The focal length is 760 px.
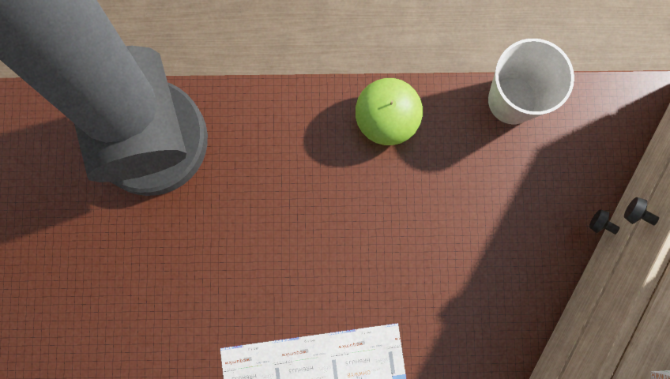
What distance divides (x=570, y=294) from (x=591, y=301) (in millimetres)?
88

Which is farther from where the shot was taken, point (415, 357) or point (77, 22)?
point (415, 357)

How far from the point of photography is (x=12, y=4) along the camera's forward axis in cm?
42.4

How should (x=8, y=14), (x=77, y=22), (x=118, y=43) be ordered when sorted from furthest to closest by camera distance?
(x=118, y=43), (x=77, y=22), (x=8, y=14)

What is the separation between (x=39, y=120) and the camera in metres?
0.923

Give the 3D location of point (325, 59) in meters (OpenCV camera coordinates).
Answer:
(-0.022, -0.320, 1.862)

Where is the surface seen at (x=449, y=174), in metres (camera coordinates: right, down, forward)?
(0.138, -0.018, 0.917)

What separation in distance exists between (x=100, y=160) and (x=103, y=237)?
185mm

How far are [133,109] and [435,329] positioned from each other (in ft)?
1.424

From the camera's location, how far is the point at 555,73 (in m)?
0.866

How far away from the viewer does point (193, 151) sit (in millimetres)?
883

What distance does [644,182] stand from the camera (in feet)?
2.794

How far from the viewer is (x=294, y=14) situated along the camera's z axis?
6.163 feet

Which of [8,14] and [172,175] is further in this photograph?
[172,175]

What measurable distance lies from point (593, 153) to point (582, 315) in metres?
0.216

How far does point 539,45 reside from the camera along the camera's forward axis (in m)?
0.844

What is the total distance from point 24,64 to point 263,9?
141.9cm

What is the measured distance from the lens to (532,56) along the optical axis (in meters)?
0.871

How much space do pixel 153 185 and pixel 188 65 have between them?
1037 mm

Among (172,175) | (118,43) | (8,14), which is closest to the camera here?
(8,14)

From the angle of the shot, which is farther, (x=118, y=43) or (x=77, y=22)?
(x=118, y=43)

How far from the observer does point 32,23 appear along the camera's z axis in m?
0.454

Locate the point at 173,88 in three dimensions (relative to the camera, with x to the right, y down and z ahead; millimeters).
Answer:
(-191, -120, 894)
